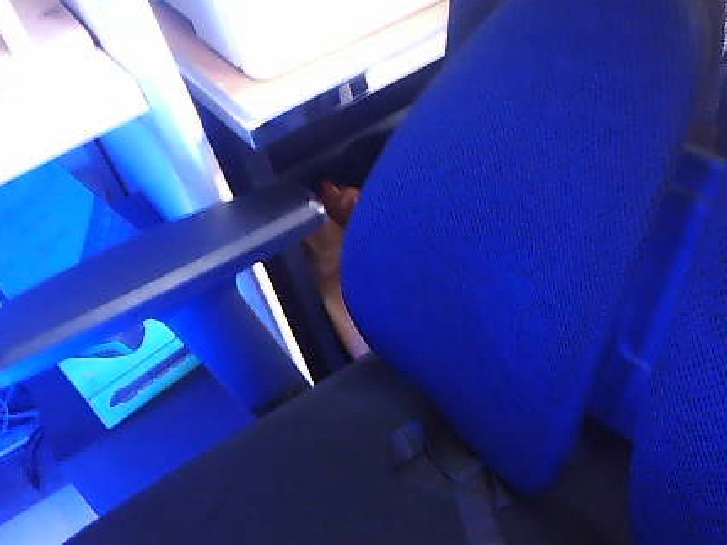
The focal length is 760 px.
Which is farther from the spot the photo was taken from, point column 719, row 198 or point column 98, row 469? Answer: point column 98, row 469
How far is point column 716, row 517 from where the picture was taken, in cm? A rough figure will do. Leave out the unit. Answer: 38
Is point column 199, row 132 at less than 30 centimeters from the camera? Answer: no
Work out how far point column 279, row 505 is from the camera's viewpoint. Answer in cm. A rough figure will do. Leave out the unit. Answer: 58
